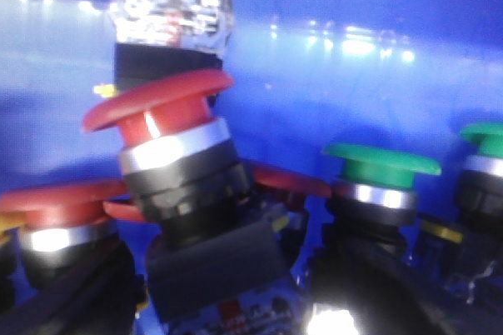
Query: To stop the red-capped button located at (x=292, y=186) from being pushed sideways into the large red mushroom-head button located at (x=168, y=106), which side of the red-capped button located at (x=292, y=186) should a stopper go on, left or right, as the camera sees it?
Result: left
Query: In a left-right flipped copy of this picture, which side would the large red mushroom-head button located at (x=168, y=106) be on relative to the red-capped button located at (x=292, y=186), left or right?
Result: right
